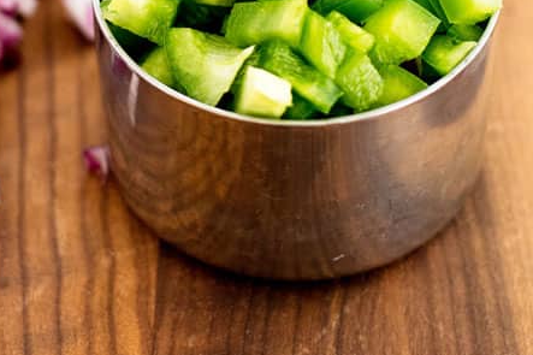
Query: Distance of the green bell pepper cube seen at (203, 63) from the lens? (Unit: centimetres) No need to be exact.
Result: 34
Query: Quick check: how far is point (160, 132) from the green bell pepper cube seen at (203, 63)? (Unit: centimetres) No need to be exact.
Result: 2
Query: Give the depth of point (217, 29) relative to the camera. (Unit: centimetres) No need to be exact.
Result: 35
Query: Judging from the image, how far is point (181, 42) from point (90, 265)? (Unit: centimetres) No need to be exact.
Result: 5
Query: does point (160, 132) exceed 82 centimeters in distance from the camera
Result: no
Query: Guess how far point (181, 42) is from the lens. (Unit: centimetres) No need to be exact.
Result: 34
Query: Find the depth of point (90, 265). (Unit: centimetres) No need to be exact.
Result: 37
